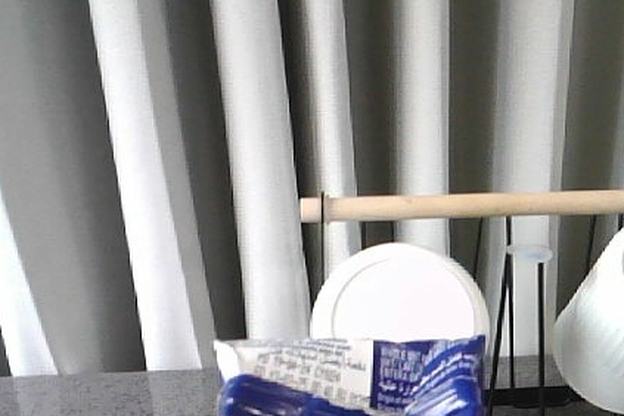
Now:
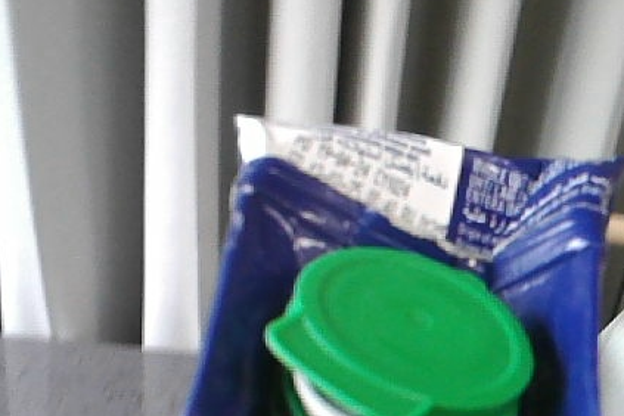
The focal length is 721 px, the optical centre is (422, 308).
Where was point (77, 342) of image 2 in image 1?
[83, 375]
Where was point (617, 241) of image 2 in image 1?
[574, 214]
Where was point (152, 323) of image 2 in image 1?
[152, 347]
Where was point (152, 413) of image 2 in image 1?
out of view
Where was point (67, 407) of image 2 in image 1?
out of view
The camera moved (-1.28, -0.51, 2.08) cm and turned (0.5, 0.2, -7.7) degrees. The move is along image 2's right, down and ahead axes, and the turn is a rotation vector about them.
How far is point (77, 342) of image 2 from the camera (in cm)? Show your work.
In image 1: (83, 375)
Lens distortion: small
Without the rotation = (83, 375) rotated by (-0.5, -0.2, 7.7) degrees = (73, 335)
Shift in y = 335 - 342 = -7 px, too small to triangulate
Depth ≈ 55.6 cm
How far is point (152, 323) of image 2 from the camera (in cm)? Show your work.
In image 1: (152, 347)
Lens distortion: small
Without the rotation = (152, 347) rotated by (-0.5, -0.2, 7.7) degrees = (146, 317)
Shift in x = 146 - 152 = -6 px, too small to triangulate
Depth ≈ 55.5 cm
